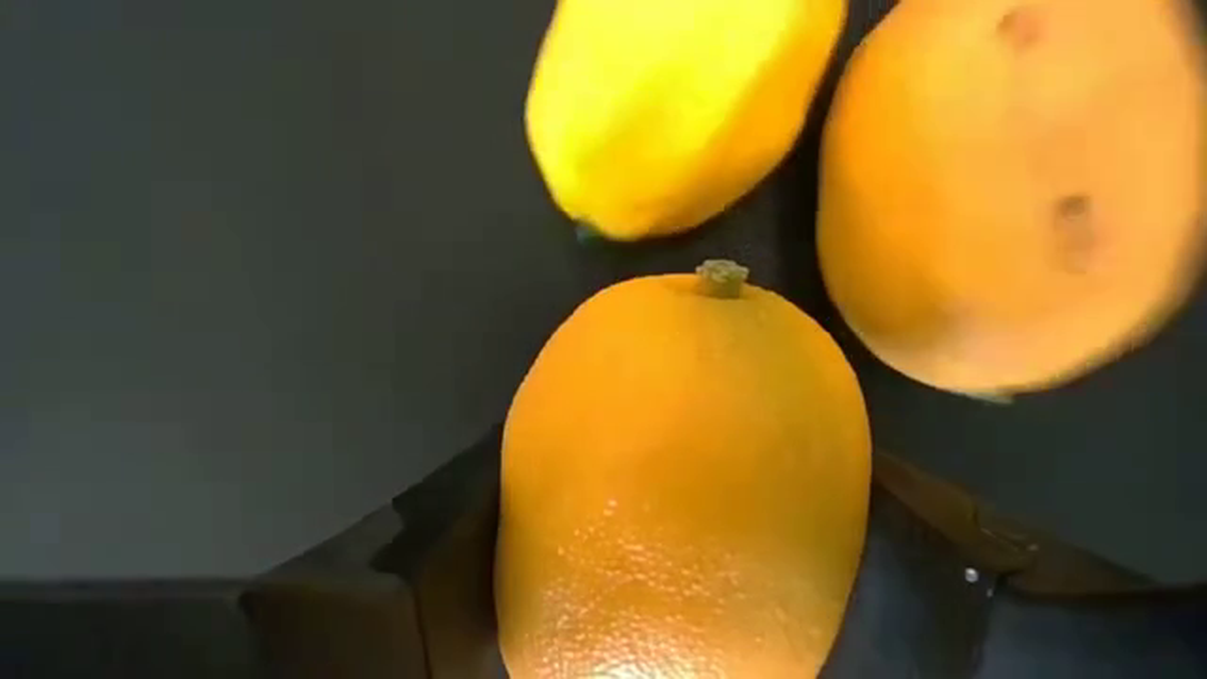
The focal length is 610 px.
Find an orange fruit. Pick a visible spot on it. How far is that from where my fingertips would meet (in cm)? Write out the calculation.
Where the fingertips would meet: pixel (665, 452), depth ≈ 11.0 cm
Orange fruit: pixel (689, 440), depth ≈ 7.1 cm
Ahead = object depth - fingertip depth = 7.1 - 11.0 = -3.9 cm
Right of the fingertips ≈ -0.1 cm
Down from the fingertips ≈ -0.8 cm
Total distance = √(ahead² + right² + down²) = √((-3.9)² + (-0.1)² + (-0.8)²) = 4.0 cm
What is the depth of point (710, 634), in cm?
7.2
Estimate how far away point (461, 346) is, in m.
0.149
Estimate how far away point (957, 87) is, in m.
0.091
